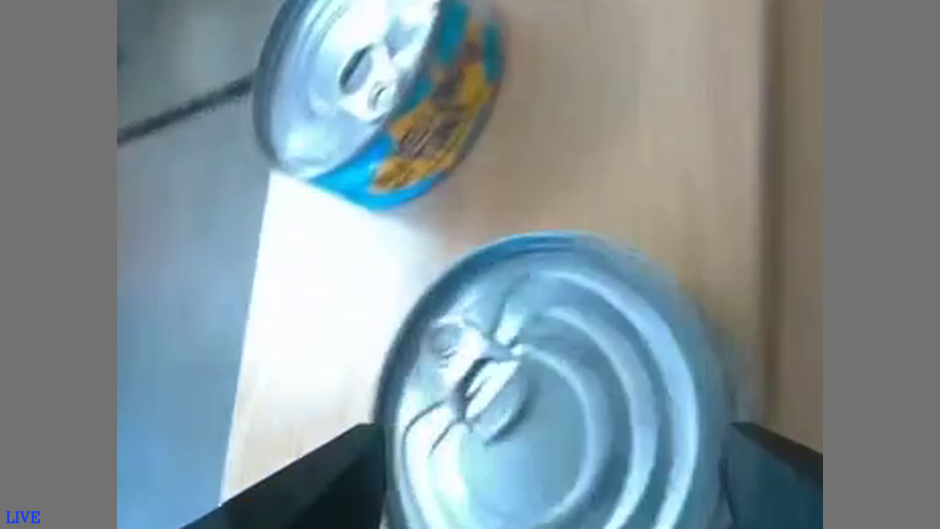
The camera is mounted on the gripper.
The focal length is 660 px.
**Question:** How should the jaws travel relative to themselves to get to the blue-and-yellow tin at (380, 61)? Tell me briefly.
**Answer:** 4.5 centimeters to the left, 6.6 centimeters up and 10.8 centimeters forward in the hand's frame.

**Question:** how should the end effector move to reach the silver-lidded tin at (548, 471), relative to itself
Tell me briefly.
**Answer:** About 0.1 centimeters to the left, 1.4 centimeters down and 1.9 centimeters forward.

